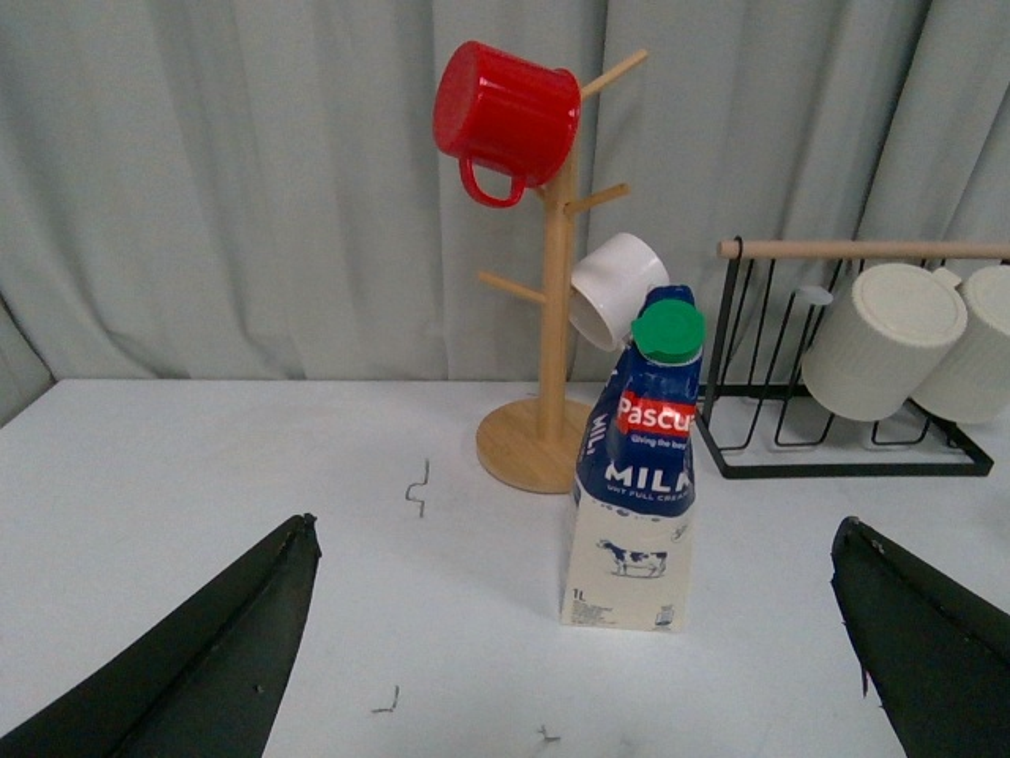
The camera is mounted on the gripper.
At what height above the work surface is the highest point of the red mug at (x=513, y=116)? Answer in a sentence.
Measured up from the work surface, the highest point of the red mug at (x=513, y=116) is at 30.4 centimetres.

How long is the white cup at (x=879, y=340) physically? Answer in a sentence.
Measured end to end, the white cup at (x=879, y=340) is approximately 12.2 centimetres.

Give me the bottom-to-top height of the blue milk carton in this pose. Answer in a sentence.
As it sits, the blue milk carton is 20.8 centimetres tall.

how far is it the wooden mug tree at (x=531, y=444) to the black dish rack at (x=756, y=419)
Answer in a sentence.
The 3D distance between the wooden mug tree at (x=531, y=444) and the black dish rack at (x=756, y=419) comes to 20.1 centimetres.

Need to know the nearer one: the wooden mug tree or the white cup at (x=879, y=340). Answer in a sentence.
Of the wooden mug tree and the white cup at (x=879, y=340), nearest the camera position is the white cup.

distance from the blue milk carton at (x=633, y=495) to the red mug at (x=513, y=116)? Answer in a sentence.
distance from the blue milk carton at (x=633, y=495) to the red mug at (x=513, y=116) is roughly 22.4 centimetres

